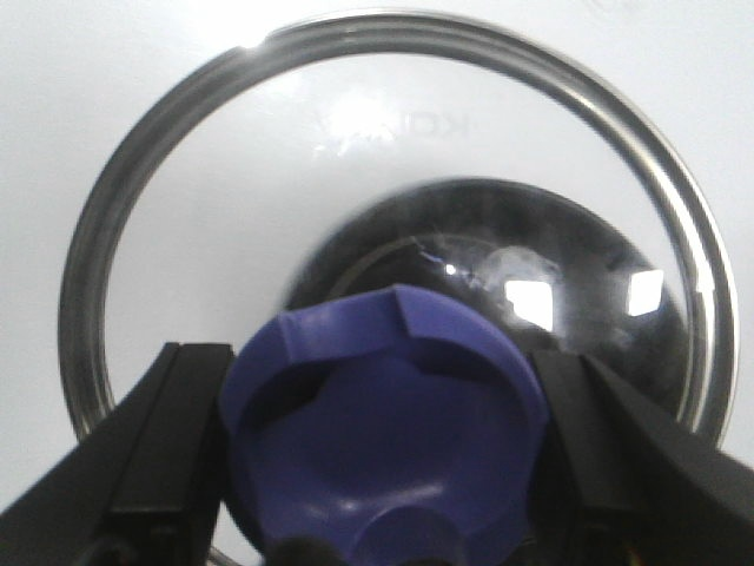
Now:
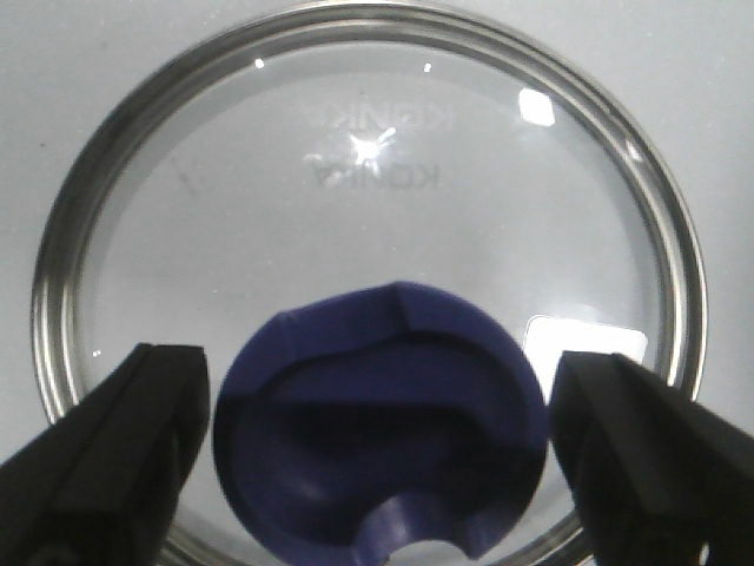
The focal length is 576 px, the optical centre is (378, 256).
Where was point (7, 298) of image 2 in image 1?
out of view
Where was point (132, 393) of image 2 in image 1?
on the gripper
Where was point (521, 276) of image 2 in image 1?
[112, 384]
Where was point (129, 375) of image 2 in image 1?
on the gripper
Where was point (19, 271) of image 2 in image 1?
out of view
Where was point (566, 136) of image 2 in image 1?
[118, 310]
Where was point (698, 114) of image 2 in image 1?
[180, 286]
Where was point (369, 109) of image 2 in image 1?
[18, 318]
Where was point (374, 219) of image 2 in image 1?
[30, 372]
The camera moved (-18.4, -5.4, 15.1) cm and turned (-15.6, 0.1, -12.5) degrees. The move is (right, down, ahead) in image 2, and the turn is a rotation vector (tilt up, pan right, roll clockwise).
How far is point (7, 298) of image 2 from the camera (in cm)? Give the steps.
Match in image 1: out of view, so can't triangulate
Estimated depth ≈ 16.1 cm
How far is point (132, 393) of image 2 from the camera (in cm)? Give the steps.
Match in image 1: it moves with the camera, so can't triangulate
Estimated depth ≈ 9.0 cm
